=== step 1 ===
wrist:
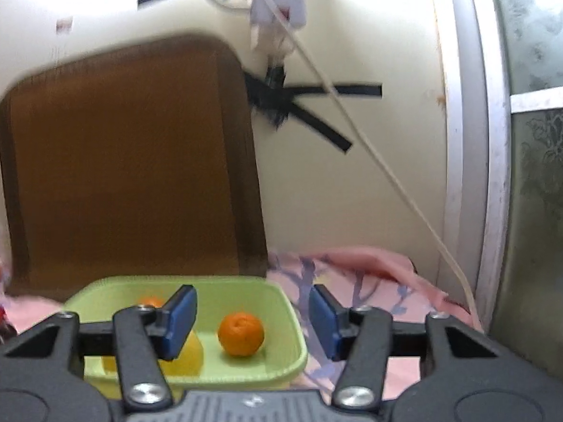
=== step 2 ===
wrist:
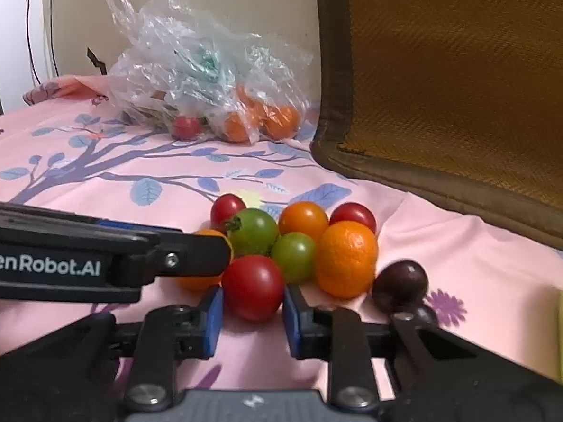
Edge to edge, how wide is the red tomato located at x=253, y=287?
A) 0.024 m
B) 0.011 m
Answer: A)
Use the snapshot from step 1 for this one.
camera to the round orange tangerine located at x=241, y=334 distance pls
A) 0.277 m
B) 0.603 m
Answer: A)
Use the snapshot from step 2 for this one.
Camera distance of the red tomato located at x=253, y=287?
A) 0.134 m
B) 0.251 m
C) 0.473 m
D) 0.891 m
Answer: A)
